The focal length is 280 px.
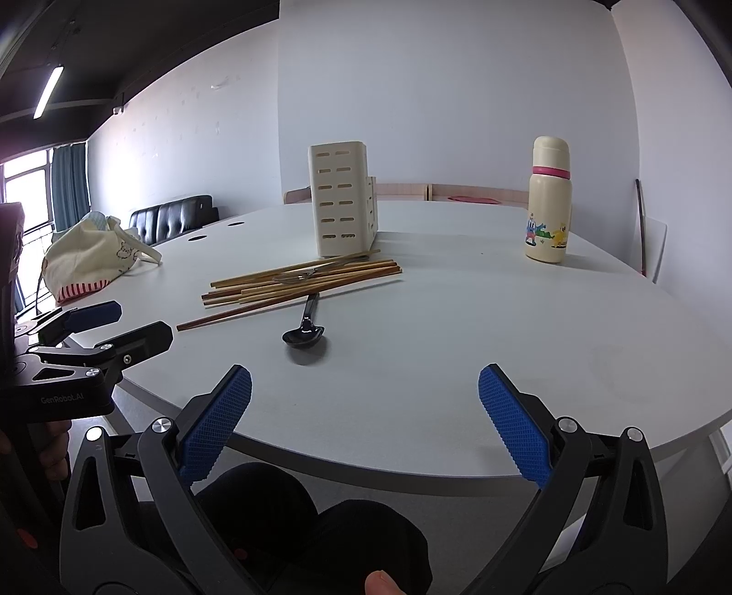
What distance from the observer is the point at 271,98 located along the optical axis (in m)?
1.852

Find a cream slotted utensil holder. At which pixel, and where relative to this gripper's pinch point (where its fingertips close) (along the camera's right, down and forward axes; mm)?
(341,197), offset (-32, -161, 237)

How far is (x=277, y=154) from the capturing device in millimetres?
2043

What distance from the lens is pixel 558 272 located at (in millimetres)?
334

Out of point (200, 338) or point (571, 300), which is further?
point (571, 300)

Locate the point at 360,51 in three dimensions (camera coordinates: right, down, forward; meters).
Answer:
(-0.026, -1.588, 1.381)

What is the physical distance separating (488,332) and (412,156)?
65.49 inches

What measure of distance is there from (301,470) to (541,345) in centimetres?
18.9

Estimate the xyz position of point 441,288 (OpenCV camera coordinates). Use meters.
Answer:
(0.083, -0.001, 0.297)

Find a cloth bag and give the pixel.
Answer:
(92, 256)

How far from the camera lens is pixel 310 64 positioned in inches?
58.69

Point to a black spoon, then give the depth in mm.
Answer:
[304,330], 209 mm

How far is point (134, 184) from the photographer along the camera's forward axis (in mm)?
2588

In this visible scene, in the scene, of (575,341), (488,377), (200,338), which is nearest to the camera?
(488,377)

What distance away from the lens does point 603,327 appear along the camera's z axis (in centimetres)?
19.6

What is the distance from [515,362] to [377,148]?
1.760 metres

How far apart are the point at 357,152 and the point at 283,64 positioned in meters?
1.982

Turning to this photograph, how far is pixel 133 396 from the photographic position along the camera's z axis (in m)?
0.153

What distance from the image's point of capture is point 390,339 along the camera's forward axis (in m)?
0.210

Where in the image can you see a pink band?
[550, 172]

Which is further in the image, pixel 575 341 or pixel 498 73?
pixel 498 73
